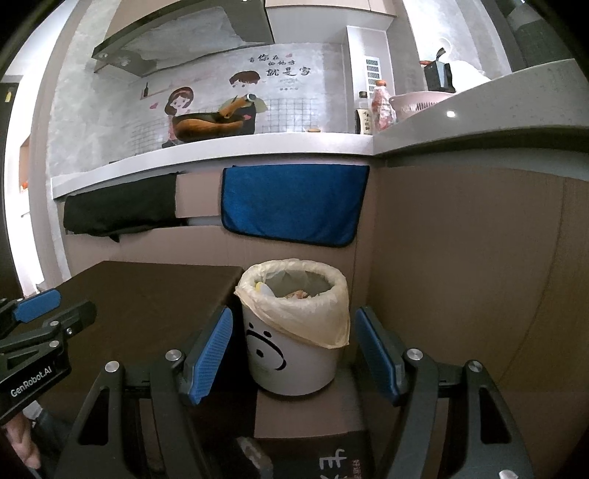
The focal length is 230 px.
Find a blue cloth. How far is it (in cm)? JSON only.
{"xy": [297, 203], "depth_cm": 56.2}
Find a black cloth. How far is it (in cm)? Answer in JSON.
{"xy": [142, 205], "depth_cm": 56.8}
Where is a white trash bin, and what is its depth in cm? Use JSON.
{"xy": [295, 340], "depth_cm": 39.4}
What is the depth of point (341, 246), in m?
0.594
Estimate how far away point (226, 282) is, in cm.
52.5
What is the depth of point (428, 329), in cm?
29.2
